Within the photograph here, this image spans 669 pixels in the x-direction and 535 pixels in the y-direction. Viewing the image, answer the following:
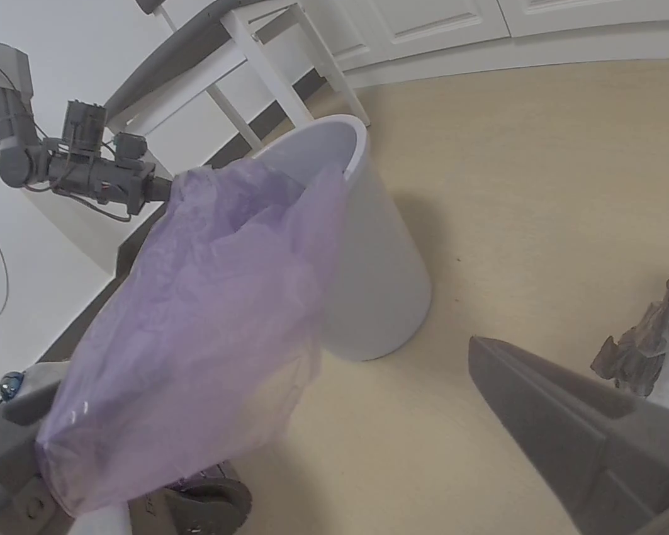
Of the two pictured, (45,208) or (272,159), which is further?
(45,208)

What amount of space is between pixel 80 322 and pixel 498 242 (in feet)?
3.927

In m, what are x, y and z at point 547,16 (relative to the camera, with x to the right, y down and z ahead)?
(0.439, -0.461, 0.452)

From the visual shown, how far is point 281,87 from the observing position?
1.391 feet

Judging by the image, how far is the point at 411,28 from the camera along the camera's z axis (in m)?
0.690

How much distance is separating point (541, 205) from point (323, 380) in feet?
1.241

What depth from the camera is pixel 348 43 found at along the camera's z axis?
2.901 feet

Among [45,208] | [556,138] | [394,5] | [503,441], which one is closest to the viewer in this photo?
[503,441]

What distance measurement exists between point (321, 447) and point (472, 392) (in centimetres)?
18.2

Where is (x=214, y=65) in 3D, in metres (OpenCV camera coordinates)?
(-0.181, -0.296, 0.403)

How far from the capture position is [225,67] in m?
0.404

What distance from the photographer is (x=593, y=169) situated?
1.244 feet

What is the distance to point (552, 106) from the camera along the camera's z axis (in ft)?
1.604

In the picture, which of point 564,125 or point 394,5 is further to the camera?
point 394,5

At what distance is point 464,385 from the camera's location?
34.3 centimetres

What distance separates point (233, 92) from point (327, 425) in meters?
1.255

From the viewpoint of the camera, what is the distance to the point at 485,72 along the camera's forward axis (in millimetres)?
679

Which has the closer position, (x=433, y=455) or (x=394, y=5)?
(x=433, y=455)

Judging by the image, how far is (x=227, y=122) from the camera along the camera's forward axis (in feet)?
3.959

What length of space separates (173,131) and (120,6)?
1.789 feet

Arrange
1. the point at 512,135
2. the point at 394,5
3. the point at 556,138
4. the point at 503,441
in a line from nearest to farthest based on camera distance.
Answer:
the point at 503,441 < the point at 556,138 < the point at 512,135 < the point at 394,5

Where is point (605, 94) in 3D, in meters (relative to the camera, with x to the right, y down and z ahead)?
(0.489, -0.269, 0.424)

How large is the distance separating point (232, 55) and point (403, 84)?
2.207 ft
